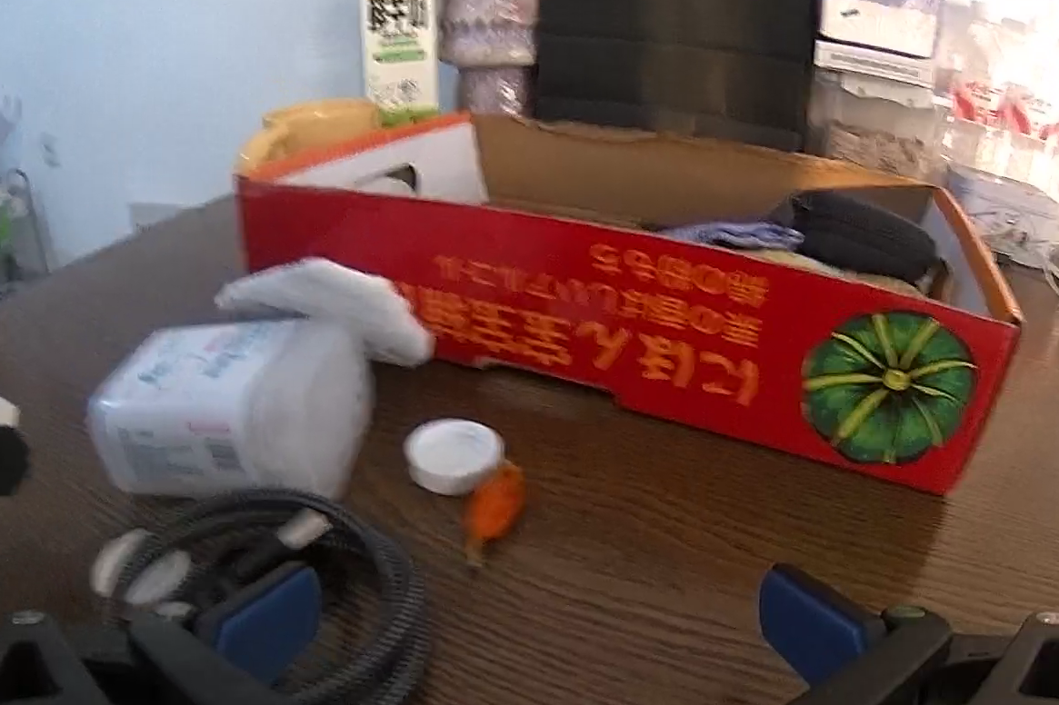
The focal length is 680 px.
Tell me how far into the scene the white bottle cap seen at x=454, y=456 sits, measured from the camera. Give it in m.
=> 0.218 m.
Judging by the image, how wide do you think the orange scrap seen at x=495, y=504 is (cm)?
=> 1.7 cm.
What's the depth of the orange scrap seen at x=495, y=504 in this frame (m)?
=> 0.199 m.
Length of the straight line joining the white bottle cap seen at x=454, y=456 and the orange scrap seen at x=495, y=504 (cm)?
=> 2.7 cm.
